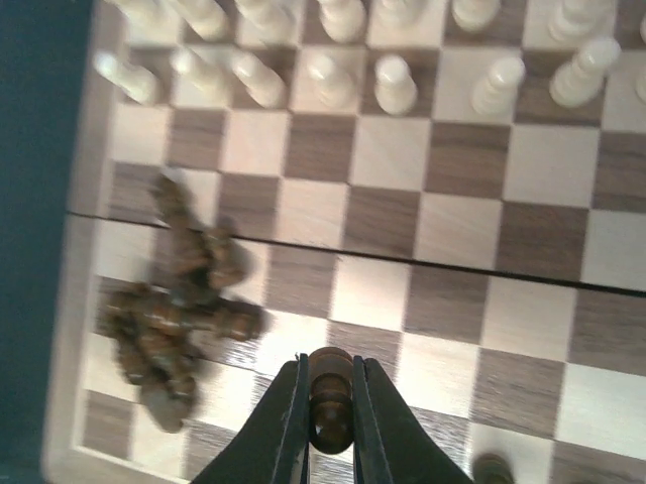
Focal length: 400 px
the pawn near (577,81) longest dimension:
27 millimeters.
